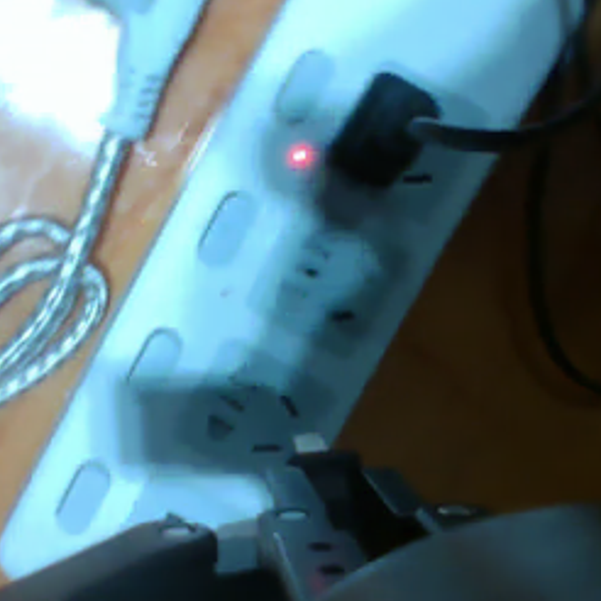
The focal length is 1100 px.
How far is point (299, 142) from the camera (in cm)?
29.3
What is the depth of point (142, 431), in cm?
30.4
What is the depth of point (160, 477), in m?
0.30
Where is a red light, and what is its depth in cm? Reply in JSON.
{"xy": [301, 155], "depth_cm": 29.3}
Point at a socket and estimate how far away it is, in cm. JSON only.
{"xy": [294, 250], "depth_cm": 29.7}
